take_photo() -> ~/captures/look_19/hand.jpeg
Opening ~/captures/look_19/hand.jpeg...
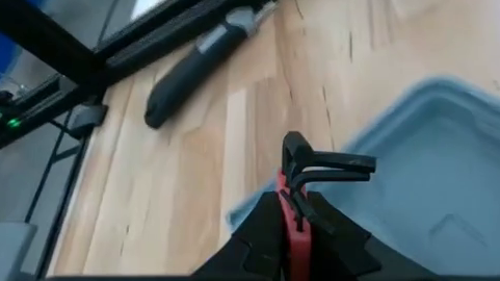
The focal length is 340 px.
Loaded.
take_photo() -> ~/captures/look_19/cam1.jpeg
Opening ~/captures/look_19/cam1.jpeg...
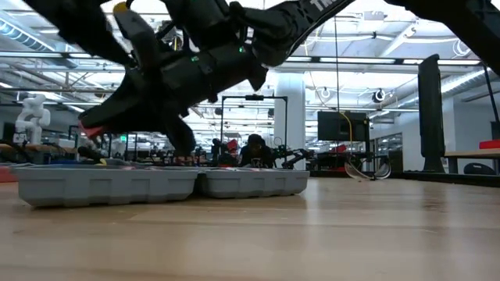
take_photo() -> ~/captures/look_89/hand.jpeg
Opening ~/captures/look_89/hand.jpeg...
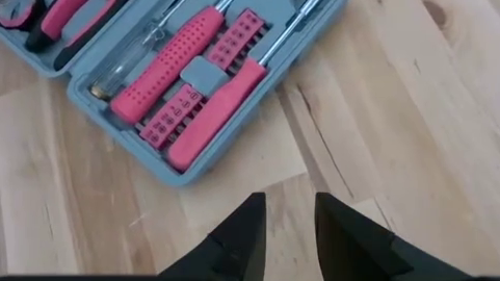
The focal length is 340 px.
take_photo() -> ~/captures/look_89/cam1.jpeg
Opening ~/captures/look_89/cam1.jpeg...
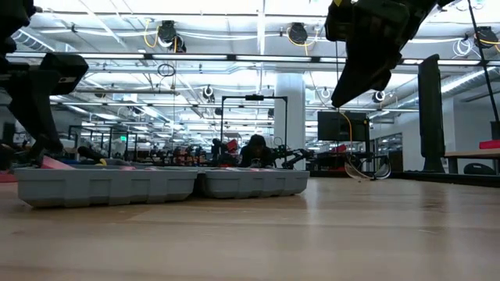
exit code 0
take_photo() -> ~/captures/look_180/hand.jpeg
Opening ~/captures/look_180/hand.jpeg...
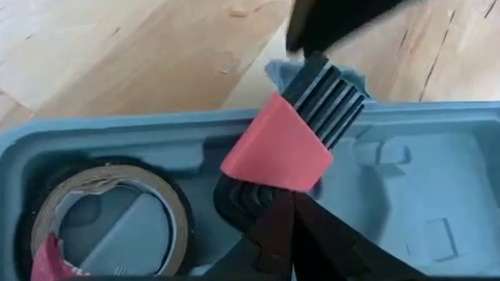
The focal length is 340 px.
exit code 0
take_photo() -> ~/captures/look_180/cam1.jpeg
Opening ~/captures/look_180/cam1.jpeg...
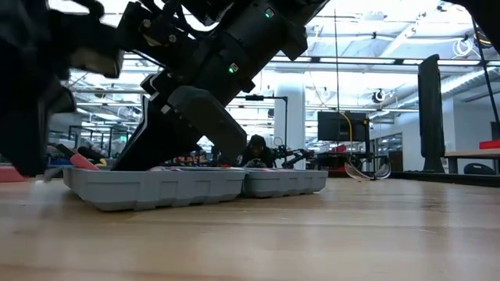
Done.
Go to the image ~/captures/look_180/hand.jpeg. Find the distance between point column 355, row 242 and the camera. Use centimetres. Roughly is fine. 7 cm.
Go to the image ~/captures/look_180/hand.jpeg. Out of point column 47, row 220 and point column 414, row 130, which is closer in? Point column 47, row 220.
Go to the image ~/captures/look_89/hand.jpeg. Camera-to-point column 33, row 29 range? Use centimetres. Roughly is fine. 27 cm.
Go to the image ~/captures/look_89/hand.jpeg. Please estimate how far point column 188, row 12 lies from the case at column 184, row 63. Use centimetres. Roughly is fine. 4 cm.
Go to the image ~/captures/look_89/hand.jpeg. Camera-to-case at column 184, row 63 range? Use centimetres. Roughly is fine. 24 cm.
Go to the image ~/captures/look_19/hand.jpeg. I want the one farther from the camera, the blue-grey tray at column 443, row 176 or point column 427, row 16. Point column 427, row 16.
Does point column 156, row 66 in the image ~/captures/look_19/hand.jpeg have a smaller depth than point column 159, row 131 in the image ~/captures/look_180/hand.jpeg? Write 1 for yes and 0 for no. 0
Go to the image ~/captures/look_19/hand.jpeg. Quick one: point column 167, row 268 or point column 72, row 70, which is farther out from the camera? Point column 72, row 70.
